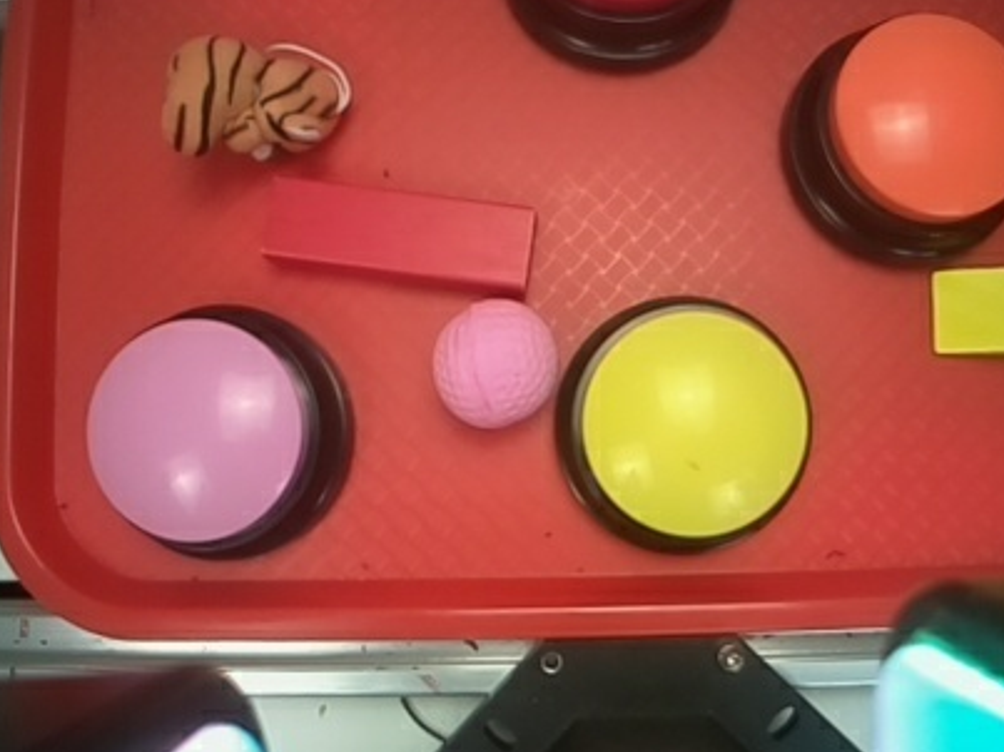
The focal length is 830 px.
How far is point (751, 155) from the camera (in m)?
0.293
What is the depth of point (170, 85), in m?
0.246
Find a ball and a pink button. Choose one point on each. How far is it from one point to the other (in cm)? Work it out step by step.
Ball: pixel (494, 362), depth ~ 24.9 cm
Pink button: pixel (205, 432), depth ~ 25.2 cm
Offset across the image ~ 9.3 cm
Depth offset = 25.2 - 24.9 = 0.3 cm
Straight-line distance = sqrt(offset across the image**2 + depth offset**2) = sqrt(9.3**2 + 0.3**2) = 9.3 cm
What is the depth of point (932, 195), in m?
0.259
